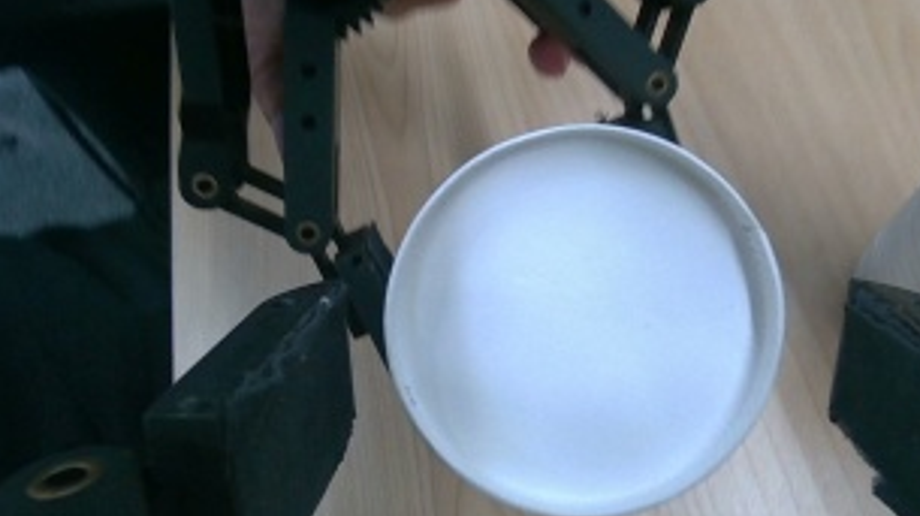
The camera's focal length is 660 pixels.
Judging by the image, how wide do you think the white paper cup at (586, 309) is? 7.0 cm.
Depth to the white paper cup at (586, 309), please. 12.0 cm.
